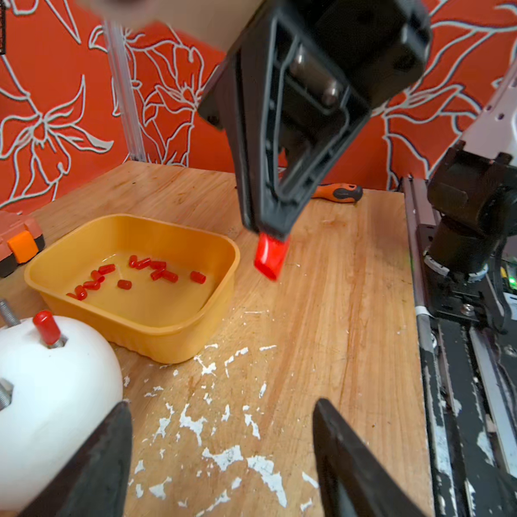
Query: What's the lateral misalignment of the white dome seen at (x=25, y=430) relative to the jaws, in millimeters? Roughly is fine.
Result: Left by 113 mm
Query: In image space from the wrist cam, does the gripper go up or down toward the screw protection sleeve seen at (x=269, y=260)?
Result: Up
Query: To aim straight at the white dome seen at (x=25, y=430), how far up or down in the gripper frame should the gripper travel, in millimeters? Roughly is fine.
Result: Down by 75 mm
Query: How far forward is the yellow tray seen at (x=158, y=345), measured from the fingertips along where the gripper points, in millimeters? Roughly is fine.
Result: Approximately 145 mm
